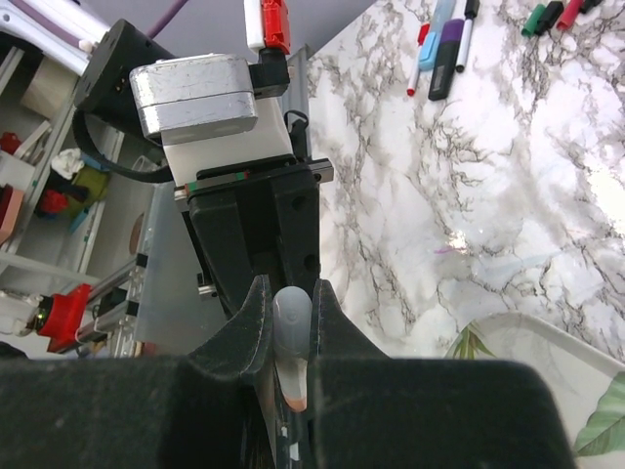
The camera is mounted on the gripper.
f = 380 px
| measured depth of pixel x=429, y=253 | 39.1 centimeters |
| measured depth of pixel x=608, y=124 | 31.8 centimeters |
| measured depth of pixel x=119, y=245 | 231.0 centimeters |
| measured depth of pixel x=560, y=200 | 32.3 centimeters |
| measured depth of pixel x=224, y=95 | 13.5 centimeters |
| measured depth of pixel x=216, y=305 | 61.7 centimeters |
